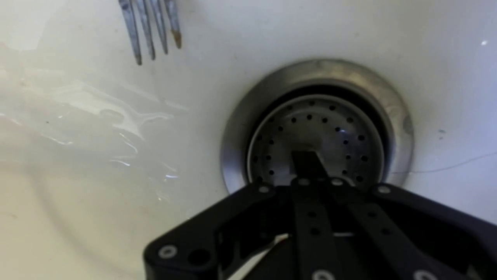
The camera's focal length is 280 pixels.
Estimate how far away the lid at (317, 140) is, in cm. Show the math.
Physical size: about 7.4 cm
Opposite edges: (250, 140), (380, 140)
Size in the image = 380 - 250 = 130 px
Depth = focal length * physical size / size in the image = 280 * 7.4 / 130 = 15.9 cm
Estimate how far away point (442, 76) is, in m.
0.150
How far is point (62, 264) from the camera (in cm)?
18.1
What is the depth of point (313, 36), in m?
0.145
